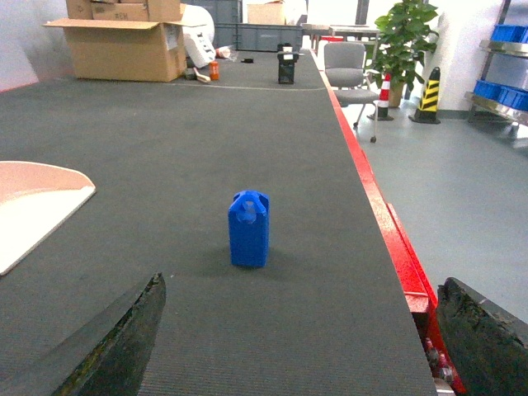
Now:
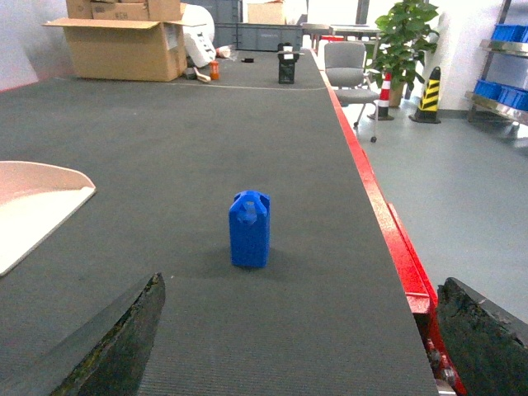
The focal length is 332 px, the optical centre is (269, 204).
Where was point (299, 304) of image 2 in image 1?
[298, 303]
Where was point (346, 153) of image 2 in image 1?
[345, 154]
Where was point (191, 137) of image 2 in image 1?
[191, 137]
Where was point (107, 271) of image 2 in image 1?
[107, 271]
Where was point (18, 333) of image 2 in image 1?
[18, 332]
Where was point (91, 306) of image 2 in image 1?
[91, 305]
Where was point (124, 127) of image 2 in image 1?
[124, 127]
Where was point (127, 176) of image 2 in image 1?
[127, 177]
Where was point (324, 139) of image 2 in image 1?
[323, 140]
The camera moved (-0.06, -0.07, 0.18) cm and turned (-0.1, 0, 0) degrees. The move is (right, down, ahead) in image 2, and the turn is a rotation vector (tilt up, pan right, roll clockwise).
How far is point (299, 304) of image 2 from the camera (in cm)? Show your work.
Same point in image 1: (298, 303)
Lens distortion: small
Corrected for the turn = (298, 303) rotated by (0.1, 0, 0) degrees = (298, 302)
Disparity in y = 302 - 304 = -2 px, too small to triangulate
Depth by eye ~ 37.0 cm
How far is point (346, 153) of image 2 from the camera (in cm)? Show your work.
Same point in image 1: (345, 154)
Lens distortion: small
Corrected for the turn = (345, 154) rotated by (0.1, 0, 0) degrees = (345, 153)
Disparity in x = 345 - 346 = -1 px, too small to triangulate
Depth by eye ~ 79.2 cm
